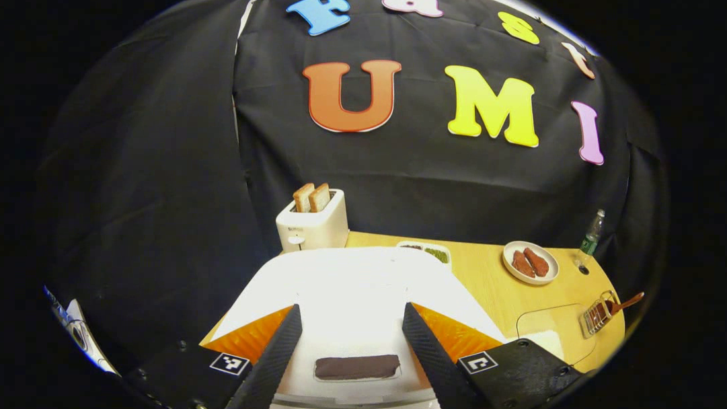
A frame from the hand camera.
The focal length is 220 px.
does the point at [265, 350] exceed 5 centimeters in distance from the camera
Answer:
Yes
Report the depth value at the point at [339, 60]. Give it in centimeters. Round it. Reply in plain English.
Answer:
The z-distance from the camera to the point at [339, 60] is 53 centimeters.
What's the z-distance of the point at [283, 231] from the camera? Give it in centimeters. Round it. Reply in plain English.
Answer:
In this image, the depth of the point at [283, 231] is roughly 42 centimeters.
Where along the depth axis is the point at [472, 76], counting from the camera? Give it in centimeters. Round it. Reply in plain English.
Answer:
In camera coordinates, the point at [472, 76] has a depth of 49 centimeters.
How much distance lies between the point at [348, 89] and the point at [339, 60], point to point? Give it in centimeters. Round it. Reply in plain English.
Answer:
The segment joining the point at [348, 89] and the point at [339, 60] has a length of 13 centimeters.
